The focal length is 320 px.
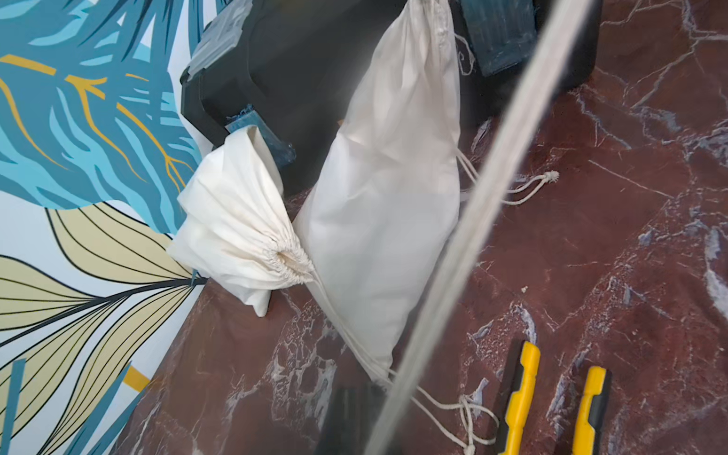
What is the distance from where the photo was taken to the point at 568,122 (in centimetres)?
29.8

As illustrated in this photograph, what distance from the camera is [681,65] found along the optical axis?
27.0cm

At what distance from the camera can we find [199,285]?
0.48 m

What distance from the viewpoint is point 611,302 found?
225mm

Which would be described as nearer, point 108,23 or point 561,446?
point 561,446

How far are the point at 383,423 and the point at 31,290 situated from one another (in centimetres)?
46.0

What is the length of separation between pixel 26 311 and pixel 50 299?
21 millimetres

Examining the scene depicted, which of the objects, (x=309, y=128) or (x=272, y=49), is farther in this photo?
(x=309, y=128)

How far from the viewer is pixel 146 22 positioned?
1.258ft

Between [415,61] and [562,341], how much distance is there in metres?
0.21

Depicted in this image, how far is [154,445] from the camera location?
0.38m

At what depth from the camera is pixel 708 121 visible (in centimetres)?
24.3

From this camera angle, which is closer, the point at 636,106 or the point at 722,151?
the point at 722,151

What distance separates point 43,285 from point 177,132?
22.7cm

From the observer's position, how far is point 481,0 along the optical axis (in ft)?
0.76

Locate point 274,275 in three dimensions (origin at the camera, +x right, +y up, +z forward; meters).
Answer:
(-0.081, -0.040, 0.284)

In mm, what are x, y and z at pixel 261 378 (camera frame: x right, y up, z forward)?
(-113, -154, 345)
